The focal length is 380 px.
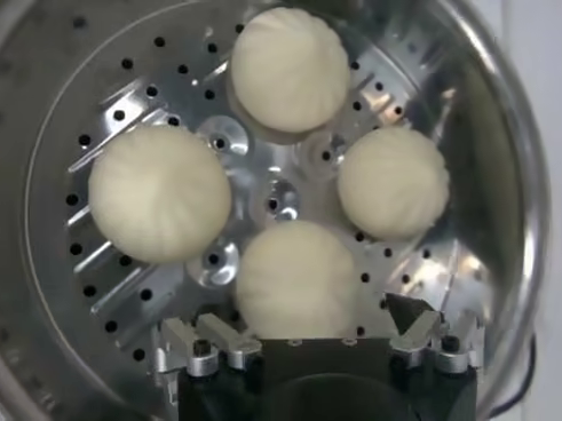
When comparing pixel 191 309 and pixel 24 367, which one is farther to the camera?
pixel 191 309

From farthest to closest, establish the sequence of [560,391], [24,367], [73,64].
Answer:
[560,391]
[73,64]
[24,367]

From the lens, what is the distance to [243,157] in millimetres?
247

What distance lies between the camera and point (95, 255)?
0.219m

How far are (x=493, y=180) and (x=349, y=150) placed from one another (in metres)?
0.093

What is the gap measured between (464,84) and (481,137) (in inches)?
1.44

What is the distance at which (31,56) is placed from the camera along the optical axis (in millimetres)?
189

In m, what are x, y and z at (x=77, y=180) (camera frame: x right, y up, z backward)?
(-0.118, 0.018, -0.223)

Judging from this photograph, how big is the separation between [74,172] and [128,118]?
0.146ft

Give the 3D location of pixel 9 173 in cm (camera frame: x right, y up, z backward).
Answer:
(-13.7, 1.9, -19.4)

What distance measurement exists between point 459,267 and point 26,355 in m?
0.250

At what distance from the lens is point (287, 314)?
0.227 meters

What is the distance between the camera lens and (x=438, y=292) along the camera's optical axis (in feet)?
0.835

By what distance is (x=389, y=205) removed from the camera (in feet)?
0.722

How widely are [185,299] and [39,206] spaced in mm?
95

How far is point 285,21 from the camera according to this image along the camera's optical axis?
0.708ft

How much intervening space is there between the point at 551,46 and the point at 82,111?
54.0 cm

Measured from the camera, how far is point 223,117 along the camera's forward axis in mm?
247

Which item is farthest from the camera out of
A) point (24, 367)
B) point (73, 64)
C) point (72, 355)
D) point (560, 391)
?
point (560, 391)

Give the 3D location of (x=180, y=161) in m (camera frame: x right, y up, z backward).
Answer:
(-0.050, 0.024, -0.192)

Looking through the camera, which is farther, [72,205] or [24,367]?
[72,205]

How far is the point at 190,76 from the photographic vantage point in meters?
0.246

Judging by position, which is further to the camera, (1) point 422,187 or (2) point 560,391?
(2) point 560,391
